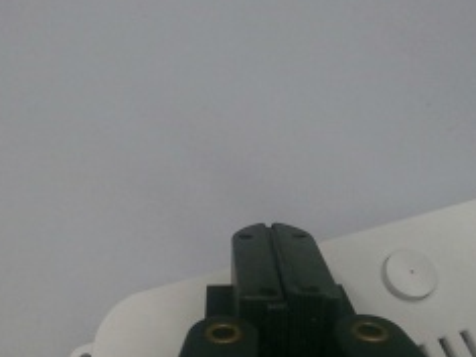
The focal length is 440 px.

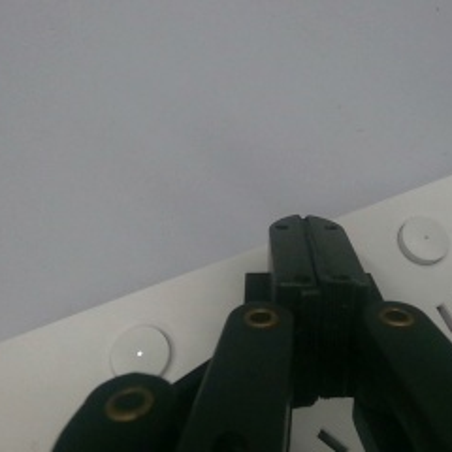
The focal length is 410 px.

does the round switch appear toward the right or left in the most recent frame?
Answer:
left
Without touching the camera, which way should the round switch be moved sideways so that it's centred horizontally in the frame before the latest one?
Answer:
left
